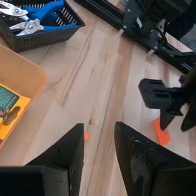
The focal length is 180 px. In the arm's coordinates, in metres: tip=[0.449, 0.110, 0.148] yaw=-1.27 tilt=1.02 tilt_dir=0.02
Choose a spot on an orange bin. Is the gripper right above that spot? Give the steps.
Orange bin: at (27, 71)
Going straight down, the gripper lands at: (42, 179)
Error right in the picture ≈ -0.051 m
Error up in the picture ≈ 0.128 m
Picture right, in the arm's axes = (cos(yaw), sin(yaw)) = (cos(-1.27), sin(-1.27)) = (0.296, -0.955)
Picture up, in the arm's axes = (-sin(yaw), cos(yaw)) = (0.955, 0.296)
Move = error right × picture right + error up × picture up = -0.051 × (0.296, -0.955) + 0.128 × (0.955, 0.296) = (0.107, 0.087) m
Target = tip + move = (0.449, 0.110) + (0.107, 0.087) = (0.556, 0.197) m
Distance to move = √(0.107² + 0.087²) = 0.138 m
Lined up (within 0.02 m)? 0.138 ≥ 0.02, so no
